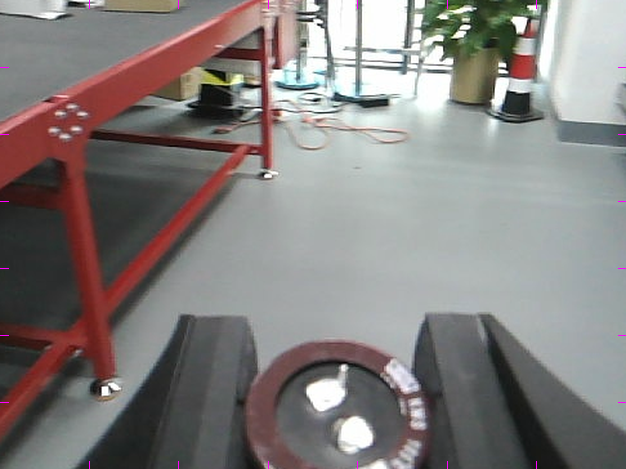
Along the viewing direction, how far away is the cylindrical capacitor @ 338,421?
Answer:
~0.10 m
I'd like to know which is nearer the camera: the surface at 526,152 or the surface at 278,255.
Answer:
the surface at 278,255
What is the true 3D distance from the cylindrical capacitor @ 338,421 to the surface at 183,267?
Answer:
~2.06 m
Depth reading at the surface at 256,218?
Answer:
~2.40 m
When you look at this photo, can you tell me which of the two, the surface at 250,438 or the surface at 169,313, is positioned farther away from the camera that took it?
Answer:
the surface at 169,313
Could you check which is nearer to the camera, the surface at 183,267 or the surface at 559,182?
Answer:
the surface at 183,267
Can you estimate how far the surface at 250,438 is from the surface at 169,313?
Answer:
~1.85 m
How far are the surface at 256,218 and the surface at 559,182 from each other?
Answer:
~1.27 m
